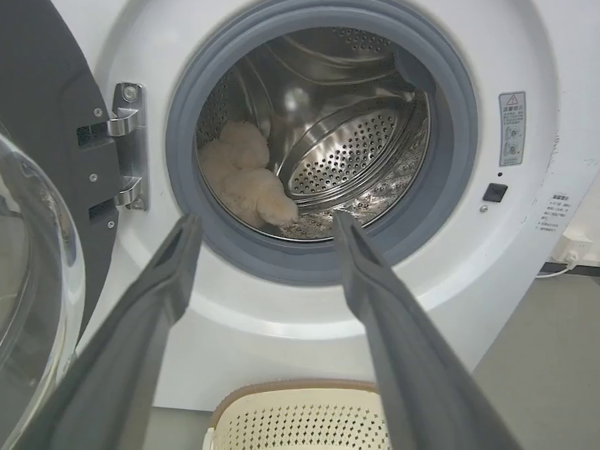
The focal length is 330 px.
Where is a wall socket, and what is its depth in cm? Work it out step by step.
Location: (572, 245)
Opposite edges: (563, 262), (581, 234)
Size in pixels = √((581 − 563)² + (262 − 234)²) = 33 px
True size ≈ 10.5 cm
Depth = focal length × true size ÷ size in pixels = 330 × 10.5 ÷ 33 = 105.0 cm
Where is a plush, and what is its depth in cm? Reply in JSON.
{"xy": [246, 185], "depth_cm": 59.9}
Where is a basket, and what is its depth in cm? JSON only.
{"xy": [305, 414], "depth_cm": 50.8}
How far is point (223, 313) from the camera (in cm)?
45.1
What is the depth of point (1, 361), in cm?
25.0
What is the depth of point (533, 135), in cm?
34.2
